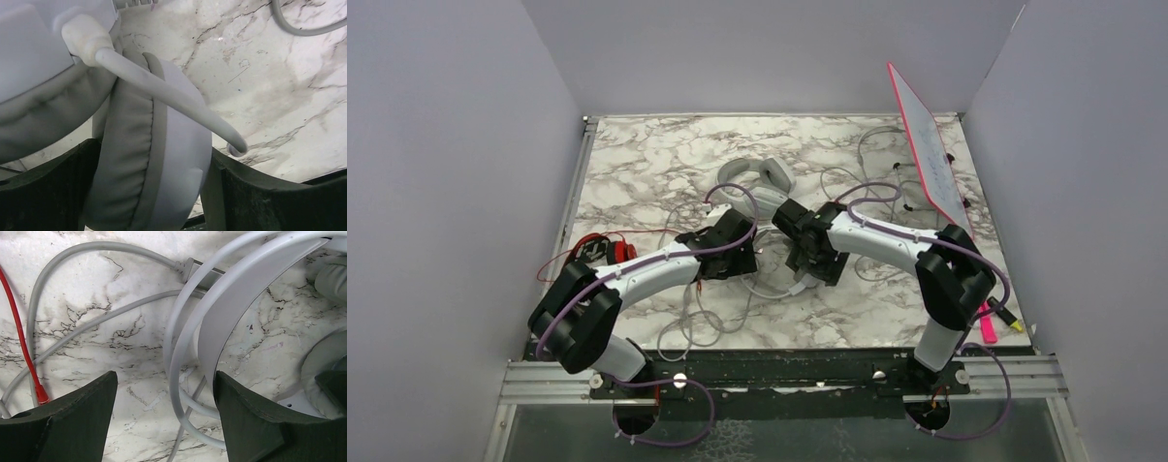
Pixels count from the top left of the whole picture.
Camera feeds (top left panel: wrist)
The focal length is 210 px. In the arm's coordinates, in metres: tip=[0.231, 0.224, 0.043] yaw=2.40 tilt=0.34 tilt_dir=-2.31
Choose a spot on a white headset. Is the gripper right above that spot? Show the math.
White headset: at (4, 62)
Going straight down, the gripper lands at: (145, 142)
Gap right in the picture ≈ -0.044 m
Gap up in the picture ≈ 0.073 m
Picture right, in the arm's axes = (cos(yaw), sin(yaw)) = (cos(2.40), sin(2.40)) = (-0.737, 0.675)
Picture up, in the arm's axes = (-sin(yaw), cos(yaw)) = (-0.675, -0.737)
Move = gap right × picture right + gap up × picture up = -0.044 × (-0.737, 0.675) + 0.073 × (-0.675, -0.737) = (-0.017, -0.084) m
Goal = tip + move = (0.231, 0.224) + (-0.017, -0.084) = (0.214, 0.140) m
Length of the move = √((-0.017)² + (-0.084)²) = 0.086 m
Lined up (within 0.02 m)? 0.086 ≥ 0.02, so no
